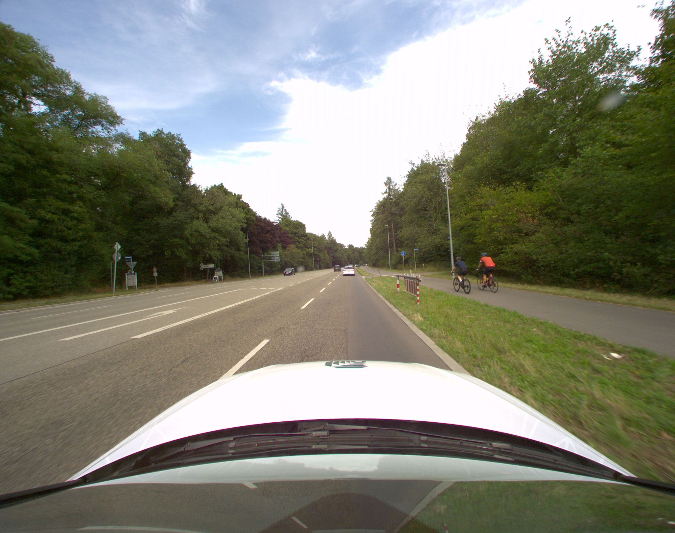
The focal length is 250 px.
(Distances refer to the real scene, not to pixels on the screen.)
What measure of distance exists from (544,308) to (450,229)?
1572cm

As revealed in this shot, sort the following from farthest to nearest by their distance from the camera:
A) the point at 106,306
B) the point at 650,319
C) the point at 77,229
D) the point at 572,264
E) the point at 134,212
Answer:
the point at 134,212
the point at 77,229
the point at 106,306
the point at 572,264
the point at 650,319

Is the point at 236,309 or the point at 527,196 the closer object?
the point at 236,309

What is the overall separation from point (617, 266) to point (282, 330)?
415 inches

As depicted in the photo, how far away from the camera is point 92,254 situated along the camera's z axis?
19.8m

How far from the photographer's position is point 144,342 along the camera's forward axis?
5.65 meters

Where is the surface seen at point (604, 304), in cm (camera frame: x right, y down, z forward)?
(728, 107, 702)

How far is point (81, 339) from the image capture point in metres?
6.01

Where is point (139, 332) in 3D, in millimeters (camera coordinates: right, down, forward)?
(-5217, 1724, 6503)

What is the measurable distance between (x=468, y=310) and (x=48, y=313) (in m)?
16.7

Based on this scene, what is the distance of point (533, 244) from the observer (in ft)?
38.9

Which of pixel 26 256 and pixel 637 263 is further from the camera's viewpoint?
pixel 26 256

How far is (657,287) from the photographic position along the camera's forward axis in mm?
7398

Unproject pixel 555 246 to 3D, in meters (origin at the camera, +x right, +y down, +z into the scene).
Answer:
(8.97, -0.78, 10.65)

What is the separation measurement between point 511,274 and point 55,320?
21.1 meters

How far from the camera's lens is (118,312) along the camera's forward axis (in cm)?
1017

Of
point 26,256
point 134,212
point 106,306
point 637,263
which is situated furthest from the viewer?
point 134,212

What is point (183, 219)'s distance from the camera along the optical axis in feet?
106

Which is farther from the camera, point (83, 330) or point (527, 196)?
point (527, 196)

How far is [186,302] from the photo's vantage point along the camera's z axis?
1267 centimetres

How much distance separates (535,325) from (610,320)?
60.2 inches

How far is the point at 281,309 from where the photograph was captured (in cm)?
949

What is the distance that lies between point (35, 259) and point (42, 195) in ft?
15.3
